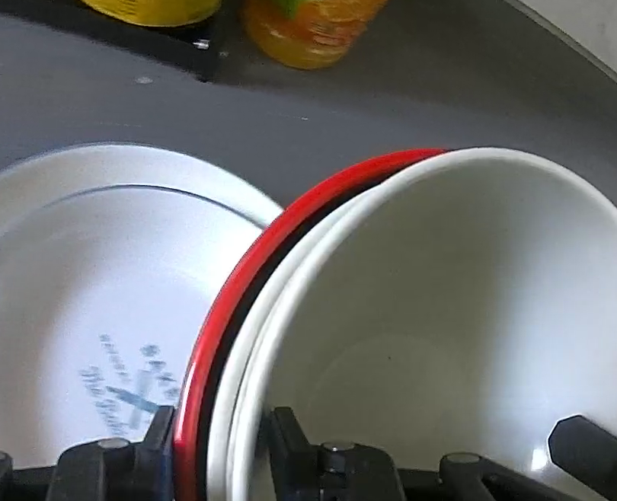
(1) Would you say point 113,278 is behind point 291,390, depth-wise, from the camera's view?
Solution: Yep.
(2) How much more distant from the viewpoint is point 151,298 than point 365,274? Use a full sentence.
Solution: The offset in depth of point 151,298 relative to point 365,274 is 9.8 centimeters.
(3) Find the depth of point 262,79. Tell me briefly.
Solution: Judging by eye, point 262,79 is 36.8 centimeters from the camera.
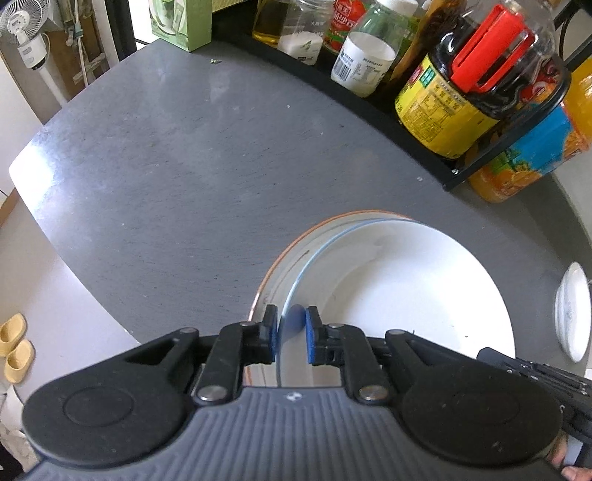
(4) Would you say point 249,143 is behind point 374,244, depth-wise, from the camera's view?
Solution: Yep.
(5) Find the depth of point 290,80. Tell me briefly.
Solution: Judging by eye, point 290,80 is 27.6 centimeters from the camera.
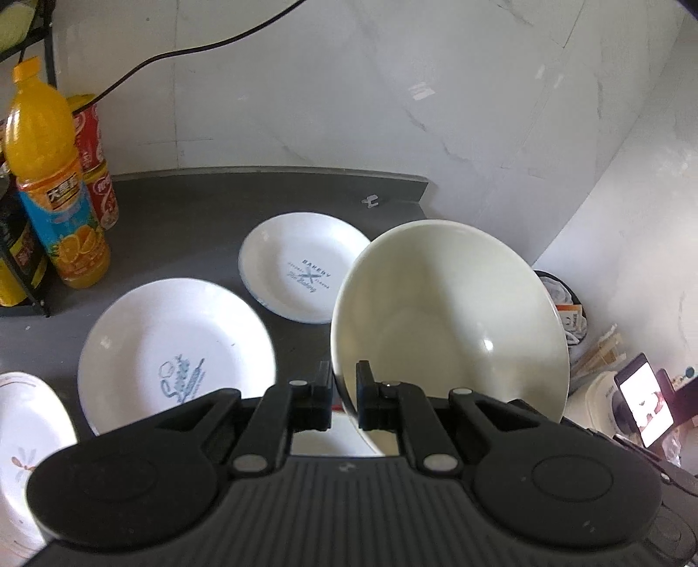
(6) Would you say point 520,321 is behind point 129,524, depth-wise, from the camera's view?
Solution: Yep.
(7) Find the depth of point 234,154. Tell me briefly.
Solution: Judging by eye, point 234,154 is 43.3 centimeters from the camera.
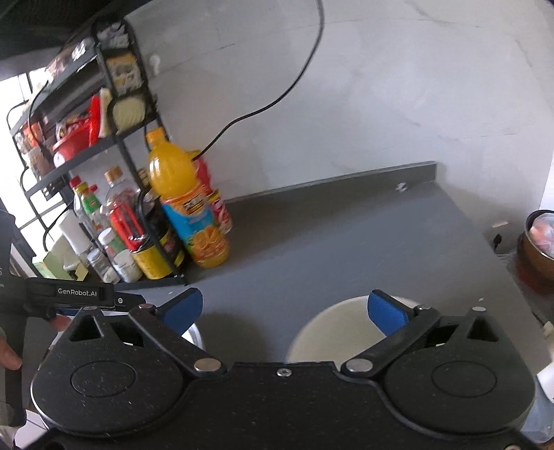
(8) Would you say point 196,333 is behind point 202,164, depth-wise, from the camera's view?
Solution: Nope.
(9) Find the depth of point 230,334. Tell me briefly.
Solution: Judging by eye, point 230,334 is 38.1 centimeters from the camera.
